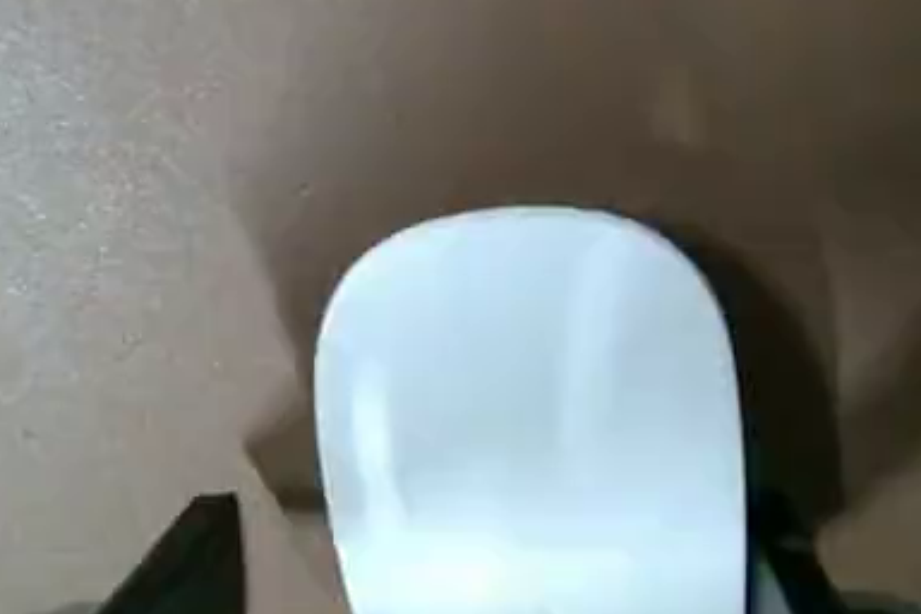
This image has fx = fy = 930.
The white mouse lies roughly 4 cm from the fingertips.
